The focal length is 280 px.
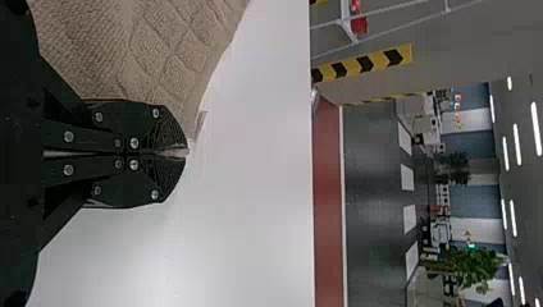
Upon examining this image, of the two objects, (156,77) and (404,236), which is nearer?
(156,77)

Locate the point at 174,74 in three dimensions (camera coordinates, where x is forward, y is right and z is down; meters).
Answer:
(0.214, -0.078, -0.060)

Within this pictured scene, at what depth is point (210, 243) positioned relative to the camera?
23.4 centimetres

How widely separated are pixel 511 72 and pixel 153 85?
2.63m

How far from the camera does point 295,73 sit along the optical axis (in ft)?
1.25

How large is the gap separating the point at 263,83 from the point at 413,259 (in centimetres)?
756.4

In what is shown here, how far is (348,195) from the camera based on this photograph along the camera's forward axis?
119.23 inches

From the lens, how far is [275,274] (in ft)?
1.01

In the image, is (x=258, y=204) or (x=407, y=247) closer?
(x=258, y=204)

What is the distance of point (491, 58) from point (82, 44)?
2317mm

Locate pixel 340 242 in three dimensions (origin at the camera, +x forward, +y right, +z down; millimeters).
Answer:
(2693, 625, 876)

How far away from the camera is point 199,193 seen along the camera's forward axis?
0.23 metres

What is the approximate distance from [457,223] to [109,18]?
48.169 feet

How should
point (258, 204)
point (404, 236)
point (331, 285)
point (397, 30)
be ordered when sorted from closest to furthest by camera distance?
point (258, 204)
point (397, 30)
point (331, 285)
point (404, 236)

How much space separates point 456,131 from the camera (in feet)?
38.13

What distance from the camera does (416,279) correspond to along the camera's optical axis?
21.157 feet

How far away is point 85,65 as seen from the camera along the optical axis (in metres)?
0.16
